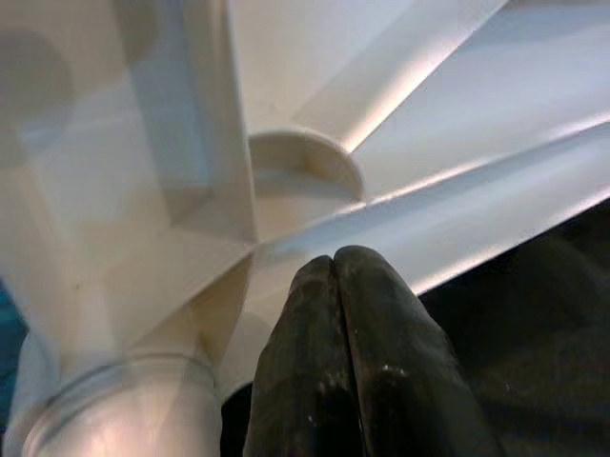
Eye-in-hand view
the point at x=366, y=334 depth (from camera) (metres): 0.063
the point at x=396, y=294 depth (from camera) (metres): 0.070
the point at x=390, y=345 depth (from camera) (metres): 0.060
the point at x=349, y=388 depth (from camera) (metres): 0.059
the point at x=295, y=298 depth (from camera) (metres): 0.074
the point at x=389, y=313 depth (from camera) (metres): 0.065
